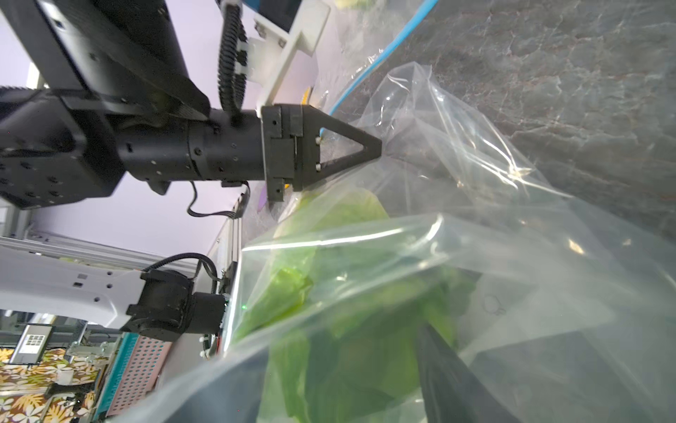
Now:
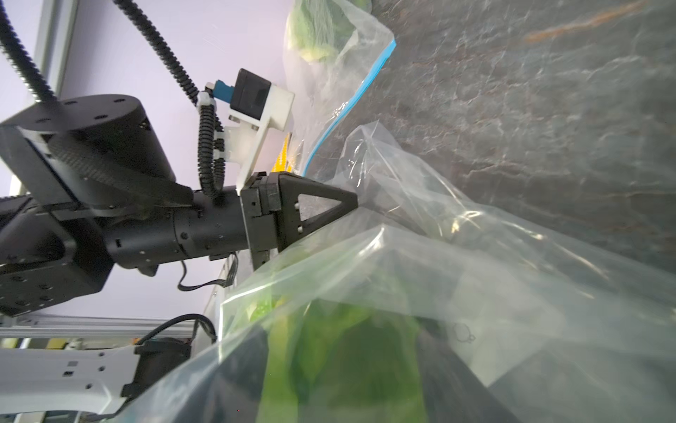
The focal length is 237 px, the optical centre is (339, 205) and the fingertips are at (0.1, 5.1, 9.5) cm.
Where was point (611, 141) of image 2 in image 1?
out of view
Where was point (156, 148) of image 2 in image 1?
[174, 45]
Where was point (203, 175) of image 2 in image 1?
[223, 89]
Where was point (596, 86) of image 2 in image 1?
out of view
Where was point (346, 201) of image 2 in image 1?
[370, 146]
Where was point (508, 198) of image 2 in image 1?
[555, 162]
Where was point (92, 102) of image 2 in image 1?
out of view
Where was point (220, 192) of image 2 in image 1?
[238, 111]
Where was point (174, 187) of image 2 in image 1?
[191, 87]
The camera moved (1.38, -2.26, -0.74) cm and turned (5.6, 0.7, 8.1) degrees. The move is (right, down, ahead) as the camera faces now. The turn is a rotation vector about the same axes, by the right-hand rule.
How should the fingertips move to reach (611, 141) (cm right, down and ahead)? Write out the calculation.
In image 1: out of view, so can't triangulate
Estimated depth ≈ 11.6 cm
Right of the camera ≈ 13.4 cm
Down from the camera ≈ -2.9 cm
From the fingertips = (right, down, depth) - fingertips = (13.4, -2.9, 11.6) - (0.1, 5.1, 9.5) = (13.3, -8.0, 2.1) cm
Would closing now pinch that exact spot? no
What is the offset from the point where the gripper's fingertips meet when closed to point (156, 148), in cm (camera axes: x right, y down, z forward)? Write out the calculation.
In image 1: (174, 45)
Lens distortion: small, but non-square pixels can throw off triangulation
Estimated depth ≈ 16.7 cm
Right of the camera ≈ -12.9 cm
Down from the camera ≈ -3.7 cm
From the fingertips = (right, down, depth) - fingertips = (-12.9, -3.7, 16.7) - (0.1, 5.1, 9.5) = (-13.0, -8.8, 7.2) cm
Would closing now pinch that exact spot? no
